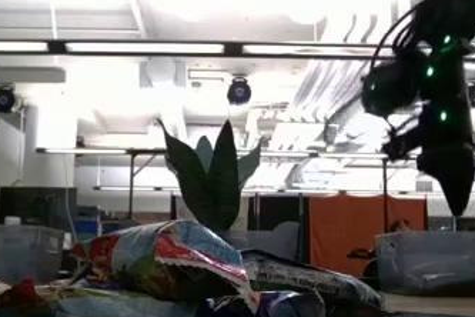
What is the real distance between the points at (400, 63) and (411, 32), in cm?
4.4
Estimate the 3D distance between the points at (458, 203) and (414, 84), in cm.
17.2
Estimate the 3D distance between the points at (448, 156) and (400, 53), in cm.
16.6
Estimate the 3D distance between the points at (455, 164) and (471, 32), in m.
0.190
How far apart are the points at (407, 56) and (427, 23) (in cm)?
4.6
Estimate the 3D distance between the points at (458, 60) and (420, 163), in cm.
14.4
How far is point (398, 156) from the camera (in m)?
0.641
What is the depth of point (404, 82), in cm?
63.2
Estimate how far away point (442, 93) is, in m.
0.590
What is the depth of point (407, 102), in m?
0.647
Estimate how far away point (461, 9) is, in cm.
56.3
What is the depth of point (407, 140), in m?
0.619
